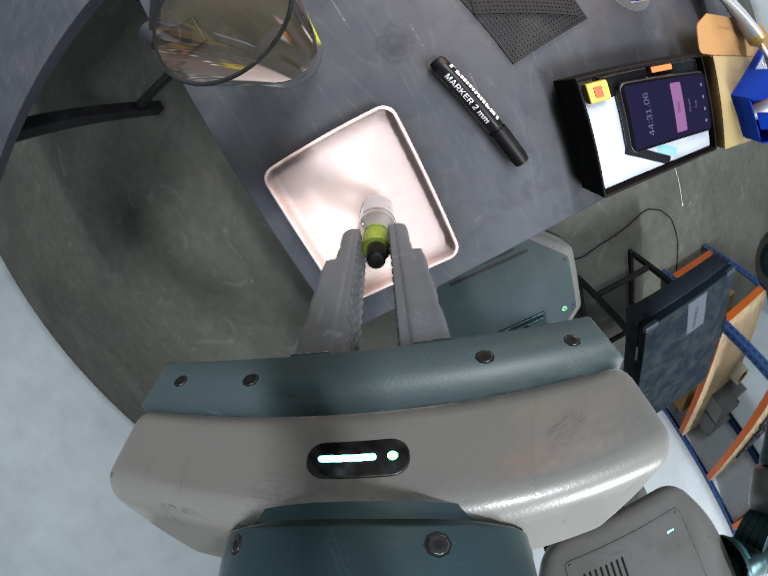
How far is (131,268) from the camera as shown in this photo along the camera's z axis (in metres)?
1.119

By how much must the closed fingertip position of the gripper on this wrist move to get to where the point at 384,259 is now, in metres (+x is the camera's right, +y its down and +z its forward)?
(0.005, 0.013, -0.027)

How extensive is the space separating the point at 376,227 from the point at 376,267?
0.116 ft

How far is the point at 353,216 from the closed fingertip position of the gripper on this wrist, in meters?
0.090

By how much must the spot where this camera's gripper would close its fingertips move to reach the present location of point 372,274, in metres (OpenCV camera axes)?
(-0.007, 0.016, 0.109)

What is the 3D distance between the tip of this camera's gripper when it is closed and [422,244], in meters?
0.104

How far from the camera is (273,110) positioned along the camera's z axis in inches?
9.32

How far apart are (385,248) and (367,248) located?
11mm

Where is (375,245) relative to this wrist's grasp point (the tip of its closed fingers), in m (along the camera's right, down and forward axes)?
(0.000, 0.004, -0.022)

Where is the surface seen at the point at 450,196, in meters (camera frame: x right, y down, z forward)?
(0.061, -0.083, 0.280)

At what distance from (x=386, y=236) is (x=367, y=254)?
0.91 inches

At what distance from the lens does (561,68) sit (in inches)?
8.44

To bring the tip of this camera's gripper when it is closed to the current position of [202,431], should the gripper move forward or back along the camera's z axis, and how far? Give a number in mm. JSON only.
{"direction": "back", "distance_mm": 147}

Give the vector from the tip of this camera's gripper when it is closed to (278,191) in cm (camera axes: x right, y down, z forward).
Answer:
(-8.9, -5.7, 6.0)

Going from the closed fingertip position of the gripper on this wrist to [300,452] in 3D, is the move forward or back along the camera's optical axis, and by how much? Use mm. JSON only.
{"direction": "back", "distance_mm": 152}

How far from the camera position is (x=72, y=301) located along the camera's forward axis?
3.934 feet

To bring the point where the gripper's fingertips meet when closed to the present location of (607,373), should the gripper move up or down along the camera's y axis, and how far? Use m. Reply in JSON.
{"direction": "down", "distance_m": 0.048}

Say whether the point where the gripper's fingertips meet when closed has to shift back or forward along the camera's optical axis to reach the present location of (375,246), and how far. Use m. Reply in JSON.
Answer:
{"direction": "back", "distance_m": 0.023}

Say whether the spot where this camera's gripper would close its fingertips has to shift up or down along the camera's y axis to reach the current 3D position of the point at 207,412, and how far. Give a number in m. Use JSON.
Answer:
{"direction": "down", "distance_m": 0.060}

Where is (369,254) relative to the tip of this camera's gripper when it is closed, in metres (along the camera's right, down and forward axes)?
(-0.003, 0.010, -0.028)
